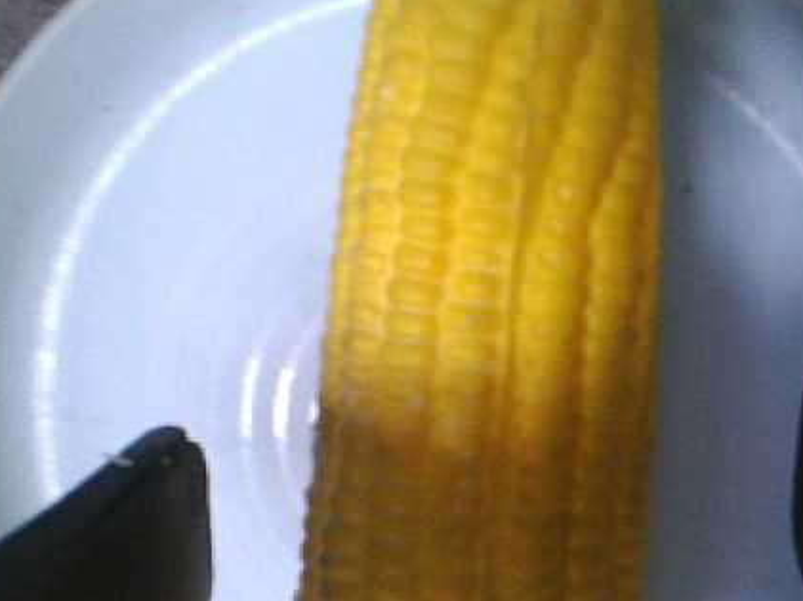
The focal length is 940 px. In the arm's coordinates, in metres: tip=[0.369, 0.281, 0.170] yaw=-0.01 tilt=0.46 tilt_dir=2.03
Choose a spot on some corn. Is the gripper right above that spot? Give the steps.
Corn: at (472, 579)
Where the gripper would land: (513, 489)
Offset right in the picture ≈ -0.003 m
Offset up in the picture ≈ -0.008 m
Picture right, in the arm's axes = (cos(yaw), sin(yaw)) = (cos(-0.01), sin(-0.01)) = (1.000, -0.010)
Picture up, in the arm's axes = (-sin(yaw), cos(yaw)) = (0.010, 1.000)
Move = offset right * picture right + offset up * picture up = -0.003 * (1.000, -0.010) + (-0.008) * (0.010, 1.000) = (-0.003, -0.008) m
Goal = tip + move = (0.369, 0.281) + (-0.003, -0.008) = (0.366, 0.273) m
Distance to move = sqrt((-0.003)^2 + (-0.008)^2) = 0.009 m
Lined up (within 0.02 m)? 0.009 < 0.02, so yes
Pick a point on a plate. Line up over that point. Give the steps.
Plate: at (121, 273)
Where the gripper would land: (513, 489)
Offset right in the picture ≈ -0.082 m
Offset up in the picture ≈ 0.029 m
Picture right, in the arm's axes = (cos(yaw), sin(yaw)) = (cos(-0.01), sin(-0.01)) = (1.000, -0.010)
Picture up, in the arm's axes = (-sin(yaw), cos(yaw)) = (0.010, 1.000)
Move = offset right * picture right + offset up * picture up = -0.082 * (1.000, -0.010) + 0.029 * (0.010, 1.000) = (-0.082, 0.030) m
Goal = tip + move = (0.369, 0.281) + (-0.082, 0.030) = (0.287, 0.311) m
Distance to move = sqrt((-0.082)^2 + 0.030^2) = 0.087 m
Lined up before the move (within 0.02 m)? 0.087 >= 0.02, so no
